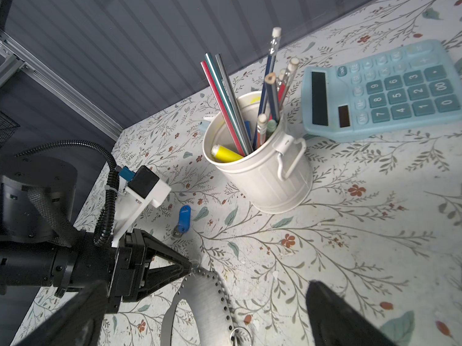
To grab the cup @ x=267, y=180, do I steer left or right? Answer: It's right for the cup @ x=267, y=180.
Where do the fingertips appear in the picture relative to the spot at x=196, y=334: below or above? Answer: In the picture, the fingertips are above the spot at x=196, y=334.
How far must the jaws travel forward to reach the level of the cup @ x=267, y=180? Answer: Estimated 12.9 cm.
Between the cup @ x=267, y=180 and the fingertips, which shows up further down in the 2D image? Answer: The fingertips are further down in the 2D image.
